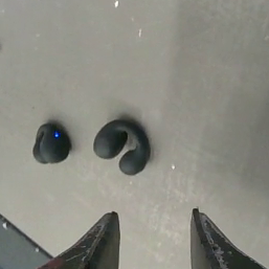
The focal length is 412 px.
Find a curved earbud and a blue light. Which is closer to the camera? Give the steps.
Curved earbud: pixel (121, 144), depth: about 19.3 cm
Blue light: pixel (56, 135), depth: about 22.2 cm
Comparison: 19.3 < 22.2
Closer: curved earbud
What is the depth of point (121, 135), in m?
0.191
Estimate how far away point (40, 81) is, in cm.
22.0
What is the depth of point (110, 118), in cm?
19.8
